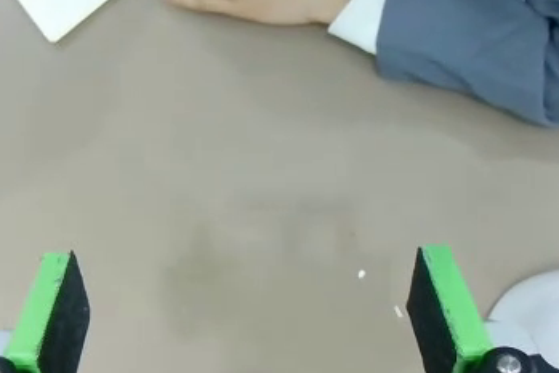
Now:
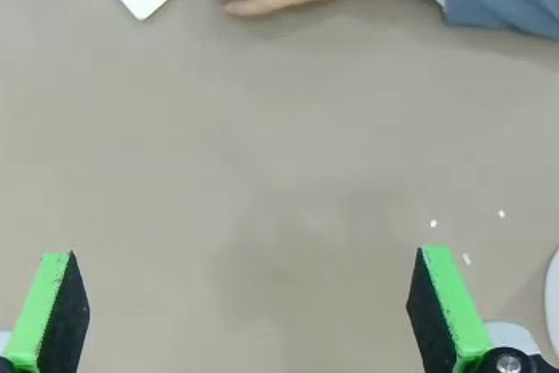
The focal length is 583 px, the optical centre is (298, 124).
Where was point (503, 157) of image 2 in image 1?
[441, 202]
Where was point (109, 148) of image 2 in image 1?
[17, 181]
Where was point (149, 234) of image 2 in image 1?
hidden
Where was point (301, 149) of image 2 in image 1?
[221, 190]
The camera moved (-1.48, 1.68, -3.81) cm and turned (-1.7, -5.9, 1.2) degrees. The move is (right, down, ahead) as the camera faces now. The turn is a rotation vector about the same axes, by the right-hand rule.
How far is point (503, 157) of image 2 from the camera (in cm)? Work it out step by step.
Same point in image 1: (441, 202)
Lens distortion: too large to triangulate
Depth ≈ 46.0 cm
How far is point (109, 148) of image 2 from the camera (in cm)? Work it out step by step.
Same point in image 1: (17, 181)
Lens distortion: too large to triangulate
Depth ≈ 48.4 cm
